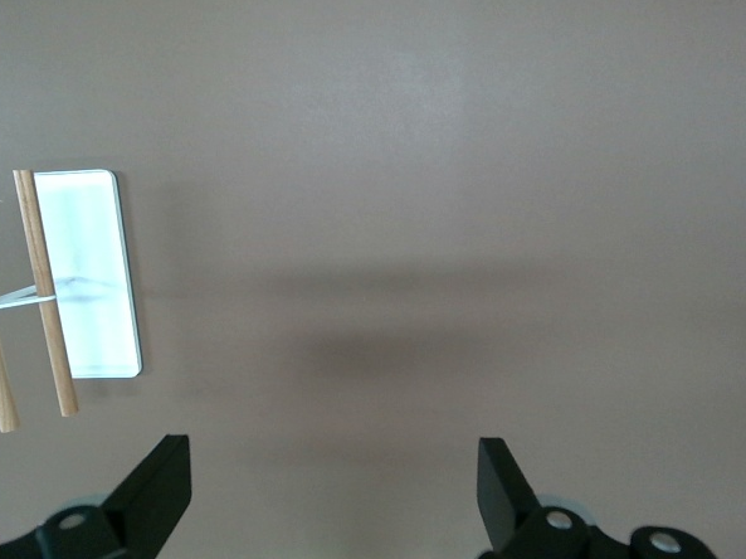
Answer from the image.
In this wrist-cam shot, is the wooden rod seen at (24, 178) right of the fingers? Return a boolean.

false

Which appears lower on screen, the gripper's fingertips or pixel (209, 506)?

pixel (209, 506)

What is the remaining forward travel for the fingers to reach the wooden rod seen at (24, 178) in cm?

27.2

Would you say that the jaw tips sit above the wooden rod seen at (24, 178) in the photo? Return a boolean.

false

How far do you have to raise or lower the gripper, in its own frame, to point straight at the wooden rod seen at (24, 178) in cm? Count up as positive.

+11.3

